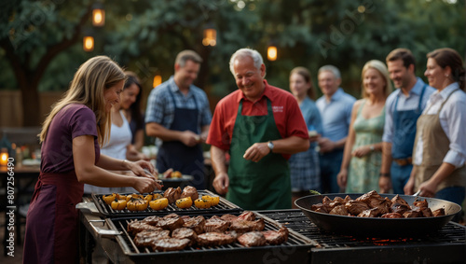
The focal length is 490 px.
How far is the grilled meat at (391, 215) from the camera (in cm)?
221.7
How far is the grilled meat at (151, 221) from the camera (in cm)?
232.6
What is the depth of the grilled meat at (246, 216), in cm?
240.1
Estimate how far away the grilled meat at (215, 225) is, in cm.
220.5
